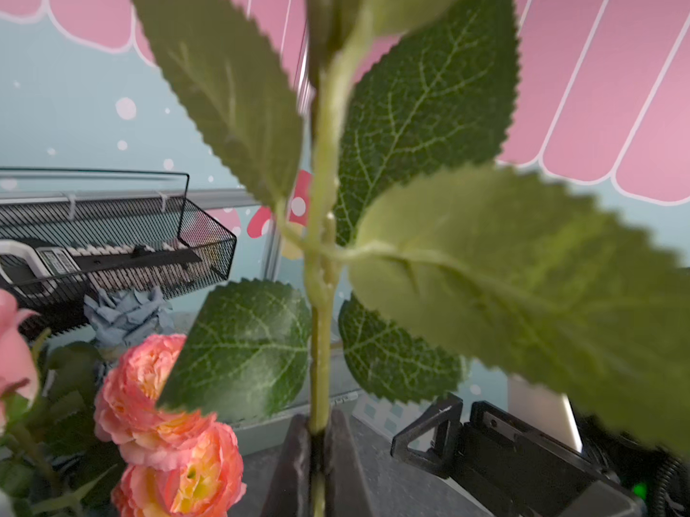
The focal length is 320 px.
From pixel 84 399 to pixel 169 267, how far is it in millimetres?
281

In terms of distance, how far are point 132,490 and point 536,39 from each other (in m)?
0.763

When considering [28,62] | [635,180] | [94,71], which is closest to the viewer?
[28,62]

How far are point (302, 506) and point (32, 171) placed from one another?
0.566m

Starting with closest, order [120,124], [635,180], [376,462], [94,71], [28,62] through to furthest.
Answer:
[28,62] < [94,71] < [120,124] < [635,180] < [376,462]

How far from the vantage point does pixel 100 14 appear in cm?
41.2

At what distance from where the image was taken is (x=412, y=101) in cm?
7.6

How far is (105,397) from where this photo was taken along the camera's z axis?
0.180 meters

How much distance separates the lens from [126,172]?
0.467m

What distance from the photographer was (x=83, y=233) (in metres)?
0.447

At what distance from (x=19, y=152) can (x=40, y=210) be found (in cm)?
7.9

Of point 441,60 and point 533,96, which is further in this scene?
point 533,96

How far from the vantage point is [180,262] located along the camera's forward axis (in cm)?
48.6

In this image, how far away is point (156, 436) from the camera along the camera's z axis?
17.9cm

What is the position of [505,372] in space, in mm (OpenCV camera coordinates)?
(29, 19, 62)

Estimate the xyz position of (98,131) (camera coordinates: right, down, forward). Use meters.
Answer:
(-0.380, -0.183, 0.458)

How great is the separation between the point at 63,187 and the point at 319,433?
1.845 feet

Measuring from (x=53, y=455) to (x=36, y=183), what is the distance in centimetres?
39.5

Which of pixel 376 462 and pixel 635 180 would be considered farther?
pixel 376 462

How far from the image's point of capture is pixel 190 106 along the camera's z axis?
0.210 ft

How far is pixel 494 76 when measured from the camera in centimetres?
7.3

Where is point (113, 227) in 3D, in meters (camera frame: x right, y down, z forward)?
(-0.374, -0.046, 0.484)

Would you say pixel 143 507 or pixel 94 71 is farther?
pixel 94 71
